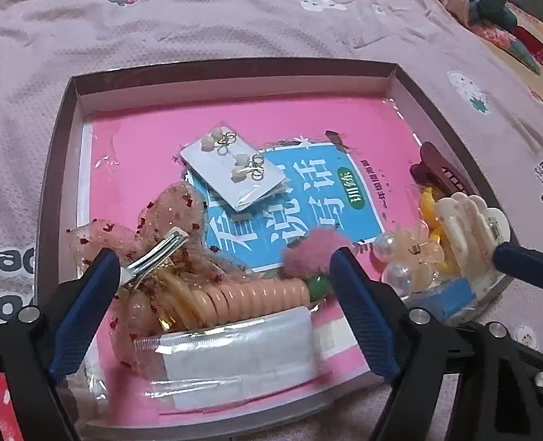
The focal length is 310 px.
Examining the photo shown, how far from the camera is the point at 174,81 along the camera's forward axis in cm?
20.8

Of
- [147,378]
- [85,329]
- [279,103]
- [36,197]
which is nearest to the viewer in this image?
[85,329]

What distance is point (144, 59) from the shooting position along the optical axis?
23.4cm

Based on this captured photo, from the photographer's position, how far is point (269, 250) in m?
0.182

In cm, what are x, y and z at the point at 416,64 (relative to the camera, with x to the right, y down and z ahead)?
(19.8, -19.0, 33.0)

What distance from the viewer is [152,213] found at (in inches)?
6.18

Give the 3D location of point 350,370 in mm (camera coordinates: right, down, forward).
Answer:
(46, 85, 155)

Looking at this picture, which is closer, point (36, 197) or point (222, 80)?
point (36, 197)

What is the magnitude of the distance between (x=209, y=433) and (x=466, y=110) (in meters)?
0.392

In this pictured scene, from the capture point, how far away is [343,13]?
14.46 inches

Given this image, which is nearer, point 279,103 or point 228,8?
point 279,103

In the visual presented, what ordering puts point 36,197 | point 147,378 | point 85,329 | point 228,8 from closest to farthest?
point 85,329, point 147,378, point 36,197, point 228,8

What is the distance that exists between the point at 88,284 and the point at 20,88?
0.771 ft

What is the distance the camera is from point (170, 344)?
0.123 m

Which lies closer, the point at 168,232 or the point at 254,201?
the point at 168,232

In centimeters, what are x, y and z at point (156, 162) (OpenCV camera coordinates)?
(-7.7, -3.9, 19.5)

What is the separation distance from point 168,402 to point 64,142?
16.5 centimetres

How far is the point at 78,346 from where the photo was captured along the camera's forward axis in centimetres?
7.1

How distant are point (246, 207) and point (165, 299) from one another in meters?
0.074

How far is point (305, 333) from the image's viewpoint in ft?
0.460

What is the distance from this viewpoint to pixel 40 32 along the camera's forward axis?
23.1cm

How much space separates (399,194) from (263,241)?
117mm

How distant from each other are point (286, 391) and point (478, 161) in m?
0.281
